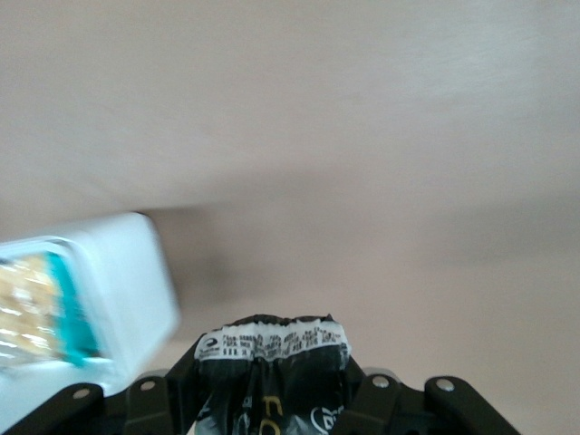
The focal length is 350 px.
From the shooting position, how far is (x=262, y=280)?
0.381 meters

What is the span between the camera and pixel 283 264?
373mm

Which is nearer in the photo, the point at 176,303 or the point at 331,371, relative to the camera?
the point at 331,371

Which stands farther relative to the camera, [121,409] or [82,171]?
[82,171]

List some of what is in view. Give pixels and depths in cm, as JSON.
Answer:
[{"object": "crumpled black wrapper", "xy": [273, 377], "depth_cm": 12.2}]

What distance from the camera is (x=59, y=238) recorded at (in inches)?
10.45

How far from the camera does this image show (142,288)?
1.130ft

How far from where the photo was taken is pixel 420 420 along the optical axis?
0.096 meters

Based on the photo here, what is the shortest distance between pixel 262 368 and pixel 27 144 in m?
0.401

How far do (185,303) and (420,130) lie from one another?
310mm

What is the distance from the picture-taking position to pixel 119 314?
11.91 inches

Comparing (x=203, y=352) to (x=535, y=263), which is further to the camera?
(x=535, y=263)

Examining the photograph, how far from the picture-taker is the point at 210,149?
13.84 inches

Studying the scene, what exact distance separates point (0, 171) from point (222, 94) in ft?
0.907

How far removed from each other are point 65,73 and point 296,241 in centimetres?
29.0

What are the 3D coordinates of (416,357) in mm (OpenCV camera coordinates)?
(135, 150, 379)

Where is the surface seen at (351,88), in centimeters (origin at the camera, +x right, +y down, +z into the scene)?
(5.3, -11.9, 31.8)

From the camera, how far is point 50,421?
0.309 feet
